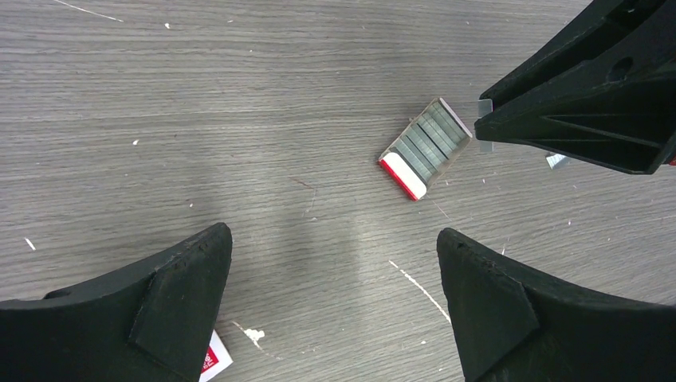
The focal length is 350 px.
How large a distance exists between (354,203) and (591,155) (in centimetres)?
13.1

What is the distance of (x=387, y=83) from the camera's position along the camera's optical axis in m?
0.247

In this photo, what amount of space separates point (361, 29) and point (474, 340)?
8.49 inches

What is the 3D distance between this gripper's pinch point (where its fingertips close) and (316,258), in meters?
0.070

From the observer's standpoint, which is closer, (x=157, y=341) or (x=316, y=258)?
(x=157, y=341)

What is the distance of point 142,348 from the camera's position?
0.269 feet

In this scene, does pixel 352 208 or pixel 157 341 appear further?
pixel 352 208

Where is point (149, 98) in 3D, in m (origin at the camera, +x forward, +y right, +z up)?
(0.194, -0.107, 0.054)

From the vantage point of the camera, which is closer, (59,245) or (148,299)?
(148,299)

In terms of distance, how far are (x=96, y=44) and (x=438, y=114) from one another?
219 millimetres

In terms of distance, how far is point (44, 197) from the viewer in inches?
6.76

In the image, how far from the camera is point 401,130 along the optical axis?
0.808 ft

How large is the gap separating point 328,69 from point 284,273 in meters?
0.137

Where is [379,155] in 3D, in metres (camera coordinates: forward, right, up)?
(0.238, 0.028, 0.026)

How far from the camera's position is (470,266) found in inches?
4.37

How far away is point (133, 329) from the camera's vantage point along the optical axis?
7.8 centimetres

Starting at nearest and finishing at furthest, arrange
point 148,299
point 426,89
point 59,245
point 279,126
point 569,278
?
point 148,299, point 59,245, point 279,126, point 426,89, point 569,278

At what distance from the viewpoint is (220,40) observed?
0.692ft

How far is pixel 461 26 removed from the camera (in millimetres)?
277

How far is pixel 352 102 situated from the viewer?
0.236 meters

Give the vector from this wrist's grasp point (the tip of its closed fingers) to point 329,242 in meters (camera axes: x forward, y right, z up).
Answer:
(0.069, -0.003, -0.013)

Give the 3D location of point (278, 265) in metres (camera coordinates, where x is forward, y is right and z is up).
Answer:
(0.206, -0.035, -0.043)

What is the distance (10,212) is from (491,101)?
253 mm

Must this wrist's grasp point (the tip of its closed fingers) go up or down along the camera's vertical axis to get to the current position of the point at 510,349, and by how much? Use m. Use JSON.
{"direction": "down", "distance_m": 0.022}

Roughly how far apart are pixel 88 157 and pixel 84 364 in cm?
15.2

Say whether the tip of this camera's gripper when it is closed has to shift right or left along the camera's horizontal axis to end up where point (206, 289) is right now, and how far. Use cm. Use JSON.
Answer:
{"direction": "left", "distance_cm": 4.4}

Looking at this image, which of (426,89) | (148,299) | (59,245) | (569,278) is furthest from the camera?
(569,278)
